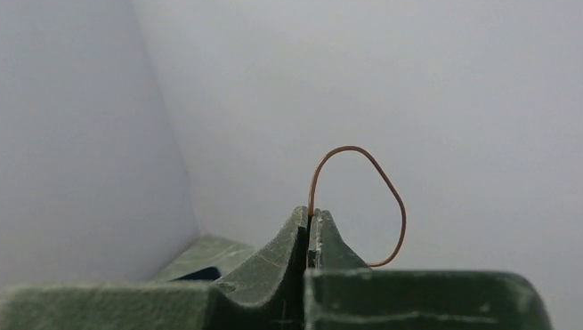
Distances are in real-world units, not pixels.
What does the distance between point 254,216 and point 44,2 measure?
24.18 inches

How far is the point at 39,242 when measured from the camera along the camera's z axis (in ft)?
2.608

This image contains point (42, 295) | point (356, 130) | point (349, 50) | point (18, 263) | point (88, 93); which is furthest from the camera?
point (88, 93)

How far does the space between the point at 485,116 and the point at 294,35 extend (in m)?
0.358

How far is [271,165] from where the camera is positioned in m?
0.890

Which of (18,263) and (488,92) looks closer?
(488,92)

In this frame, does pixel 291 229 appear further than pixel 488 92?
No

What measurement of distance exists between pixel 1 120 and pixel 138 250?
412 mm

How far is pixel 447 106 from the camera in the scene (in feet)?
1.971

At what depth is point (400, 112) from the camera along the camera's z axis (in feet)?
2.147

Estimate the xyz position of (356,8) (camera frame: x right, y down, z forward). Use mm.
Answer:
(105, -250, 611)

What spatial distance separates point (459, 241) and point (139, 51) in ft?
2.654

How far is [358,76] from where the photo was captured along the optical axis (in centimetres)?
66.7

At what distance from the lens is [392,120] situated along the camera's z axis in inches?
26.29

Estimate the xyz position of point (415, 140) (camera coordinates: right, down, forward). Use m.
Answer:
(0.218, -0.044, 0.660)

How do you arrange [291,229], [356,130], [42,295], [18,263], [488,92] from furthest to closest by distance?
1. [18,263]
2. [356,130]
3. [488,92]
4. [291,229]
5. [42,295]

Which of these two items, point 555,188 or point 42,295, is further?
point 555,188

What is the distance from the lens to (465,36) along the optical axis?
0.537m

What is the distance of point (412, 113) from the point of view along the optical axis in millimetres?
641

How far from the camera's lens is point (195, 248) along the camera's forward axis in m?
1.083

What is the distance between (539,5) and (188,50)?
0.674m

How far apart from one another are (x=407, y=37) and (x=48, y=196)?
735 mm

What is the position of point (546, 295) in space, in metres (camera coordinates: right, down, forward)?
(0.461, 0.236, 0.648)
